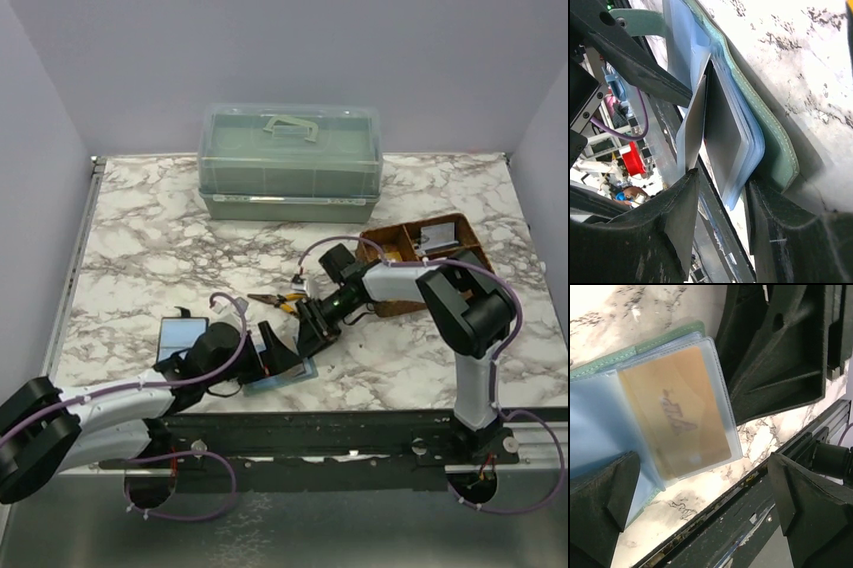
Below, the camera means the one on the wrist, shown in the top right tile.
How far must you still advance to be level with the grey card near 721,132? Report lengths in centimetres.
About 1.7 cm

